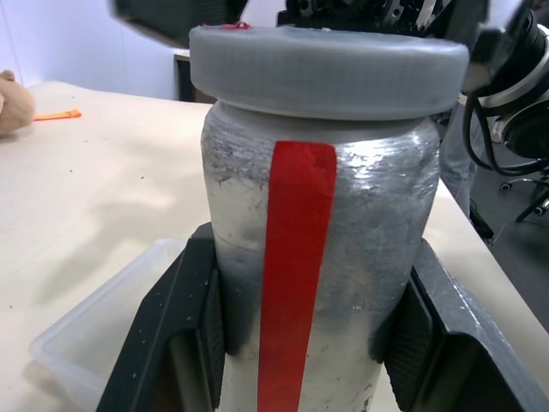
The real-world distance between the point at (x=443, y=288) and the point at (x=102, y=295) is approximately 22 cm.
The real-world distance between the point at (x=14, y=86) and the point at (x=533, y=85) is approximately 56 cm.
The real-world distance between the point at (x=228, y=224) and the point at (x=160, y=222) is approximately 26 cm.
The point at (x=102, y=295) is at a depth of 22 cm.
